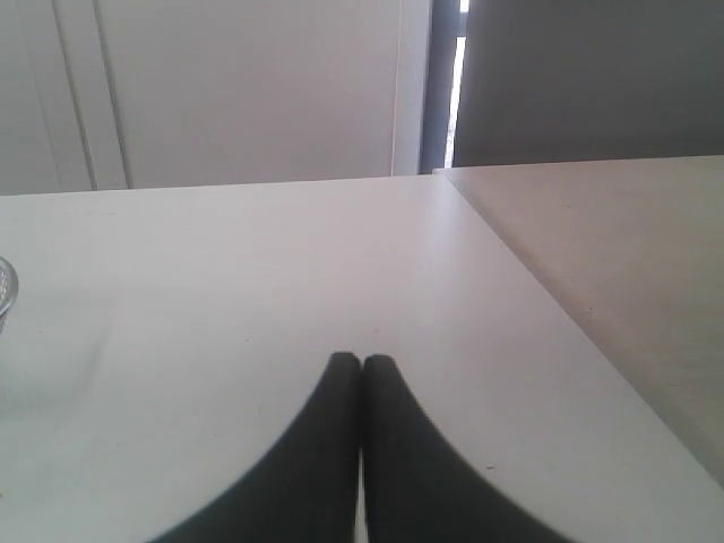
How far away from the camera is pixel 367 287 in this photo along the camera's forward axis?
499mm

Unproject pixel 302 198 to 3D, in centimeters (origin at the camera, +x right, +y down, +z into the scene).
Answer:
(-7.0, -5.9, 67.3)

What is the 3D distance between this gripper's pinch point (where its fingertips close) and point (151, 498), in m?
0.244

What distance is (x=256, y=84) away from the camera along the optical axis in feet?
3.186

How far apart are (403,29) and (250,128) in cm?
32.0

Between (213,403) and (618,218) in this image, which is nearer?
(213,403)

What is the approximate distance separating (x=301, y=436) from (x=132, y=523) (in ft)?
0.867

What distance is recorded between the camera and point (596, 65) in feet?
3.371

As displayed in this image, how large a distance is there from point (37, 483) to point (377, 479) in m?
0.321

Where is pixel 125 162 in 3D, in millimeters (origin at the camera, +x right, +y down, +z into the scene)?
(-415, -150, 988)

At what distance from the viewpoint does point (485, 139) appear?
1.067m

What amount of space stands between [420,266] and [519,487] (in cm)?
24.9

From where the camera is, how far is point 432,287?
500 mm

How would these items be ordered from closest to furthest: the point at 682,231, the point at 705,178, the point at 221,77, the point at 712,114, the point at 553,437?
the point at 553,437, the point at 682,231, the point at 705,178, the point at 221,77, the point at 712,114

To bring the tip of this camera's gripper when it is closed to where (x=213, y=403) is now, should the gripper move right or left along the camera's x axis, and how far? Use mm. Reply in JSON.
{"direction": "left", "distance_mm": 100}

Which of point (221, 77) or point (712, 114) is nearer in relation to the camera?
point (221, 77)

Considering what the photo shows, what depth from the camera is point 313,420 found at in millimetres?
89

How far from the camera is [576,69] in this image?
3.366ft

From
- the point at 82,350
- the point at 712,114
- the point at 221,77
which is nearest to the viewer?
the point at 82,350

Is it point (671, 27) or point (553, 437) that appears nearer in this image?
point (553, 437)

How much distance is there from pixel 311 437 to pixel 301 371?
0.324m

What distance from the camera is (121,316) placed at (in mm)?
457

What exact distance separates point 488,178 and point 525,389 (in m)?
0.445

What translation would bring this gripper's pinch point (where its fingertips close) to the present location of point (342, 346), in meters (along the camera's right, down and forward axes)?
(-0.016, 0.042, 0.304)

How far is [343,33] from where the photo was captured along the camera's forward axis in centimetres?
96.2

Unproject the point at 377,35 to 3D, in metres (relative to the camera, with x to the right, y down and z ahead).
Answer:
(0.029, -0.370, 0.977)

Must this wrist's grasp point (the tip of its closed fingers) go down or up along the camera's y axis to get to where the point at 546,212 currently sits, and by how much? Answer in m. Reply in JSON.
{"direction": "up", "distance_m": 0.077}
